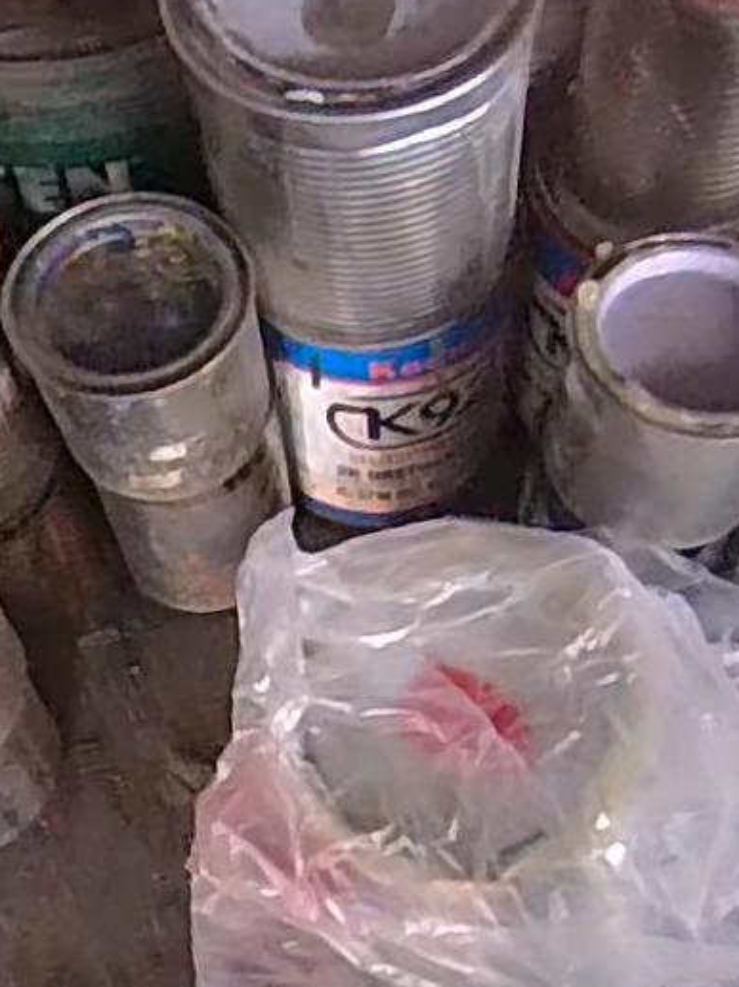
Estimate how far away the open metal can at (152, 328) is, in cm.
39.3
